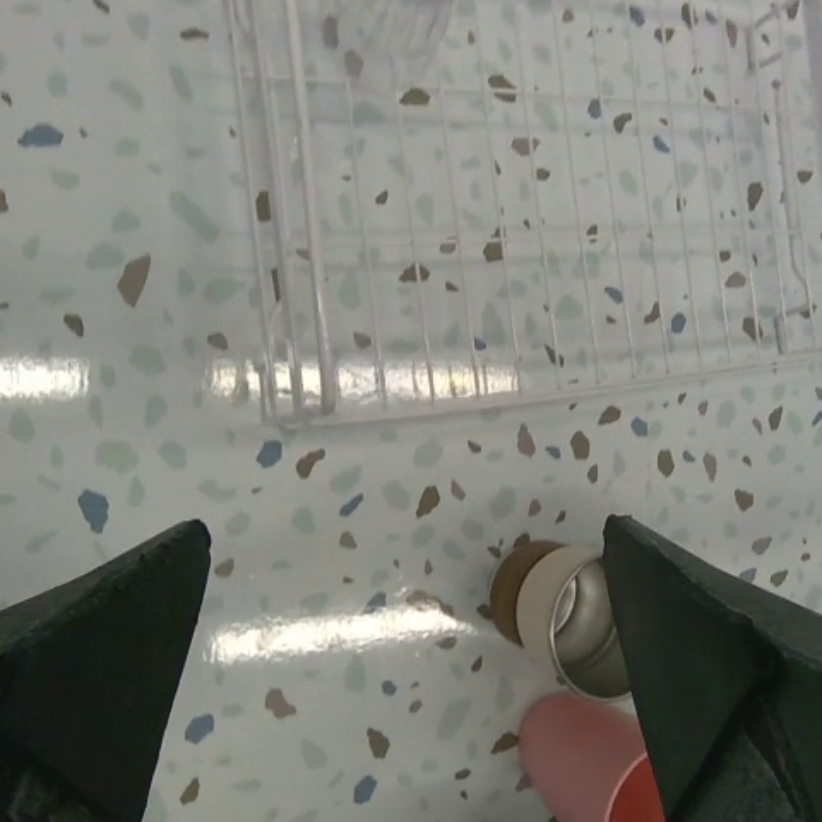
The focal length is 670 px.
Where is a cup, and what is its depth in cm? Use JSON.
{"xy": [553, 581], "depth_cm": 34.8}
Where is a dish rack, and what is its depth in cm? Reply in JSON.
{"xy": [613, 196], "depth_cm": 45.3}
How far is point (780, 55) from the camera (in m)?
0.520
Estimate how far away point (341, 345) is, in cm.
37.7
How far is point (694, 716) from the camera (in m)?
0.098
